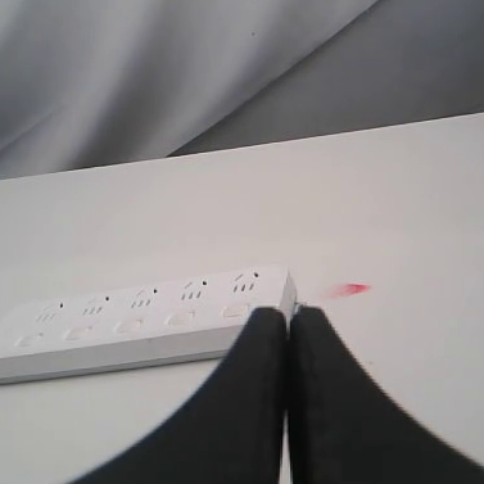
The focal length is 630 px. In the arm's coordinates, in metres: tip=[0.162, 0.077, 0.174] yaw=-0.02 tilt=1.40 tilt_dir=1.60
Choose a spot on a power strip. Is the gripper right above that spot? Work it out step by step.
Power strip: at (127, 328)
Spot straight below the gripper: below the image
Gap right in the image: about -0.160 m
Gap up in the image: about 0.260 m
Image right, in the arm's axes = (cos(yaw), sin(yaw)) = (cos(-0.02), sin(-0.02)) = (1.000, -0.020)
Image up, in the arm's axes = (-sin(yaw), cos(yaw)) = (0.020, 1.000)
Move = gap right * image right + gap up * image up = -0.160 * (1.000, -0.020) + 0.260 * (0.020, 1.000) = (-0.155, 0.263) m
Target = tip + move = (0.162, 0.077) + (-0.155, 0.263) = (0.007, 0.340) m
Length of the move = sqrt((-0.155)^2 + 0.263^2) = 0.305 m
Lined up (within 0.02 m)? 0.305 >= 0.02, so no
